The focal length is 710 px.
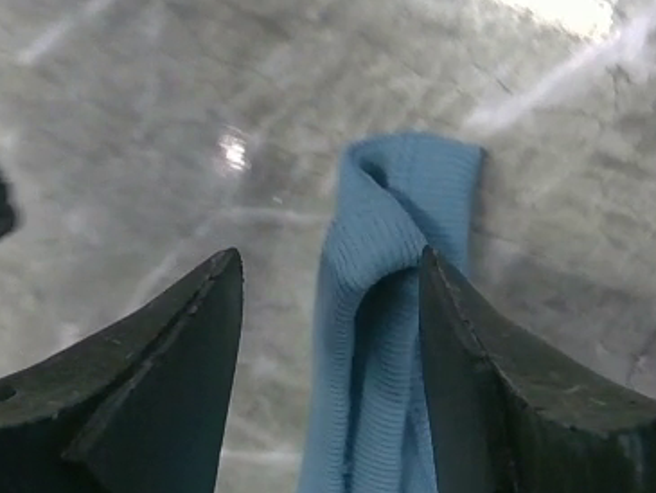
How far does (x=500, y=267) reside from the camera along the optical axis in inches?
6.59

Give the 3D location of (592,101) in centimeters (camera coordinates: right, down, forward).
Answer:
(5.8, -3.2, 15.0)

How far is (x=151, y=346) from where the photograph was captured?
0.313ft

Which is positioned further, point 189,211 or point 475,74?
point 189,211

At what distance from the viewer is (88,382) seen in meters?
0.083

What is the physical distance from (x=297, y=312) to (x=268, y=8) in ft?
0.265

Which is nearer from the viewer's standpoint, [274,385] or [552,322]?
[552,322]

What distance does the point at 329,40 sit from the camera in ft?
0.567

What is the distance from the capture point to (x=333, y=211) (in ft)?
0.600

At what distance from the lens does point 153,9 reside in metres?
0.193

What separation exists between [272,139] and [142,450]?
0.113 m

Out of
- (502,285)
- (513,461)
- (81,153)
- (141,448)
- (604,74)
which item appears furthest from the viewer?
(81,153)

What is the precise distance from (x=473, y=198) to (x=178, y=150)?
8.5 centimetres

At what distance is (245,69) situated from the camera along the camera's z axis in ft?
0.606

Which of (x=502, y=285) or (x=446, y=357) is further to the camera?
(x=502, y=285)

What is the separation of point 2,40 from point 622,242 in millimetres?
190

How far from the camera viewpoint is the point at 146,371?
0.288ft

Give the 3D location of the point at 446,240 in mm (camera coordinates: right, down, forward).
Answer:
(27, -2, 161)

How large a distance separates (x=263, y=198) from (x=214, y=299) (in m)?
0.071

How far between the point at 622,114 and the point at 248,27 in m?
0.095

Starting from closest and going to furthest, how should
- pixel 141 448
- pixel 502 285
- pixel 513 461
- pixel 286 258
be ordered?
pixel 513 461
pixel 141 448
pixel 502 285
pixel 286 258

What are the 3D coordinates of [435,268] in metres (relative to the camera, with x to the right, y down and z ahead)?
(0.020, 0.004, 0.131)

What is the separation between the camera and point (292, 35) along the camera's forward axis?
0.177 m
